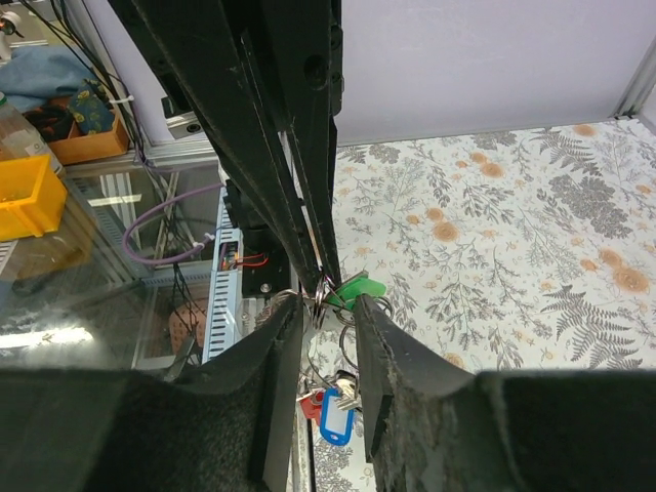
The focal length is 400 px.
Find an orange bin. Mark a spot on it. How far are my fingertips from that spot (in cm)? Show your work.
Where the fingertips would meet: at (329, 300), depth ≈ 14.9 cm
Orange bin: at (24, 181), depth ≈ 67.9 cm
Forward = object depth - fingertip depth = 67.9 - 14.9 = 53.0 cm
Right of the fingertips ≈ -52.6 cm
Down from the fingertips ≈ -13.6 cm
Total distance = √(forward² + right² + down²) = √(53.0² + (-52.6)² + (-13.6)²) = 75.9 cm
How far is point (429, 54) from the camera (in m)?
0.729
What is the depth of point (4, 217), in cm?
61.6
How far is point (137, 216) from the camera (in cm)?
69.2
